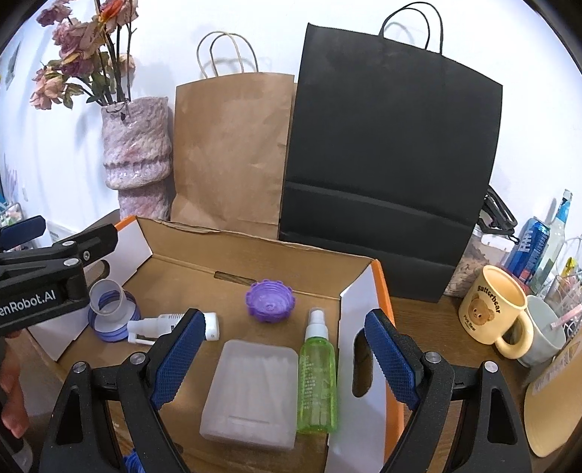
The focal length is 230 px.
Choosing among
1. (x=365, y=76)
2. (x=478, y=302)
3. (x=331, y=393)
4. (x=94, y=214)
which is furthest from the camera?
(x=94, y=214)

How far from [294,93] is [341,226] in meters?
0.186

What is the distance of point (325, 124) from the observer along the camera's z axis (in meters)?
0.222

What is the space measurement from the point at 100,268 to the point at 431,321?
0.427m

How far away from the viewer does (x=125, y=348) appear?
16.6cm

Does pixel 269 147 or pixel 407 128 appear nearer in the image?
pixel 407 128

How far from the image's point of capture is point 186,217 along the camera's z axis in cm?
35.5

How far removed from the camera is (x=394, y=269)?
27.5cm

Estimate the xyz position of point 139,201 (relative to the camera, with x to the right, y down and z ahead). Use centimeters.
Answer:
(-25.4, -6.1, 32.5)

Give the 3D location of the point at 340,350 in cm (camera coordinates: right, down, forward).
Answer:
(4.8, 11.0, 19.9)

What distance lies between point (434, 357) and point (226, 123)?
32.8 centimetres

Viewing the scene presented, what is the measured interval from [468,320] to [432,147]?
23.0 cm

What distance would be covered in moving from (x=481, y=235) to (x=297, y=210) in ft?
0.821

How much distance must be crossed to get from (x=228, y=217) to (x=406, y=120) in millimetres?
266

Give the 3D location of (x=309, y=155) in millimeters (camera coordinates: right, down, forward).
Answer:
(21, -88, 240)

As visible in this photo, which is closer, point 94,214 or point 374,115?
point 374,115

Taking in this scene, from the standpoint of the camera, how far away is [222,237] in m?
0.261

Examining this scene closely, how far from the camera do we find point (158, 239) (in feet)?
0.924

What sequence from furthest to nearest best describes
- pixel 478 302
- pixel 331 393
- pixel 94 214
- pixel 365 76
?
1. pixel 94 214
2. pixel 478 302
3. pixel 365 76
4. pixel 331 393

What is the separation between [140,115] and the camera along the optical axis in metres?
0.253

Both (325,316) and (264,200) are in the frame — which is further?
(264,200)

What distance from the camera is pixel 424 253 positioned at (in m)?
0.258

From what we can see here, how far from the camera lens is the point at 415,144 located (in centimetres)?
20.9
